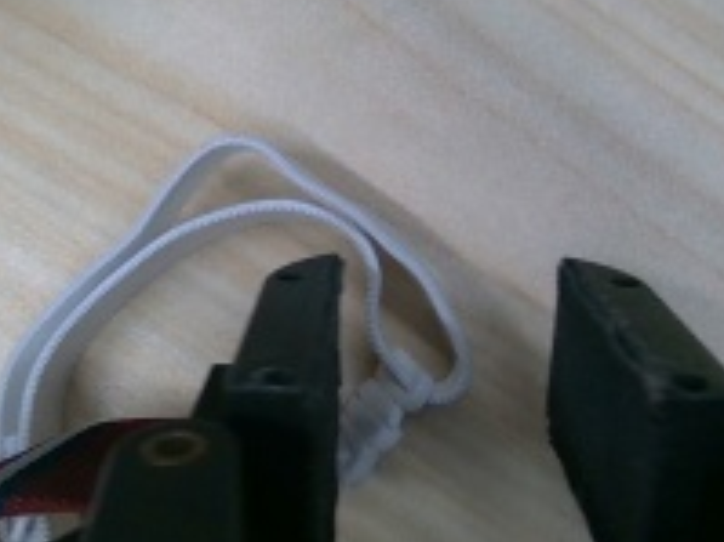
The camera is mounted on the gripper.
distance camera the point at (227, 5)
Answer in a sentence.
Its depth is about 12 cm.
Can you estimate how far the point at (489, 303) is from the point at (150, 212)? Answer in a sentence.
They're about 5 cm apart.
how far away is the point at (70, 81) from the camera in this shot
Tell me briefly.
About 12 cm.
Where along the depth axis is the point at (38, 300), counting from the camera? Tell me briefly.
12 cm or so.
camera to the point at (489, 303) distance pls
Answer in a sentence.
The depth is 12 cm.
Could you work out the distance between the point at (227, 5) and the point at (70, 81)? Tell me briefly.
Around 3 cm.
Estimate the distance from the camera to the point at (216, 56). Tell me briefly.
Around 12 cm.
